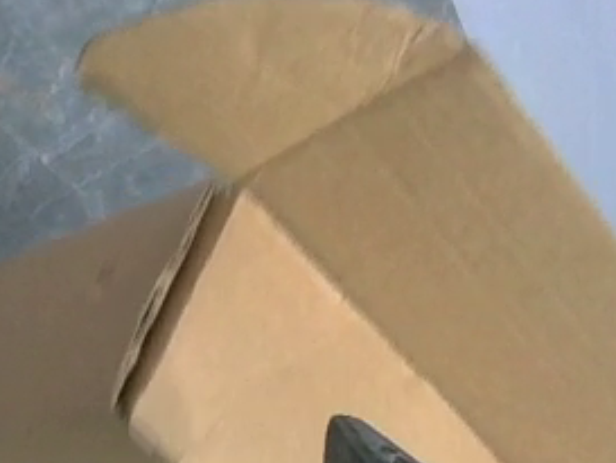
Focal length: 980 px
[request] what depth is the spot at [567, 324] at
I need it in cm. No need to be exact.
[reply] About 22 cm
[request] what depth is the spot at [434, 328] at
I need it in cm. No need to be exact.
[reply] About 23 cm
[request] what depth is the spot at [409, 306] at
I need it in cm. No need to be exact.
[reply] About 23 cm
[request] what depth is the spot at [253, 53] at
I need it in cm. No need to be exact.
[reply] About 18 cm
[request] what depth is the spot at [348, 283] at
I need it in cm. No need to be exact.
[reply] About 22 cm
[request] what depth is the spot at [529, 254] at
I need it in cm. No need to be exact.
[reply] About 21 cm
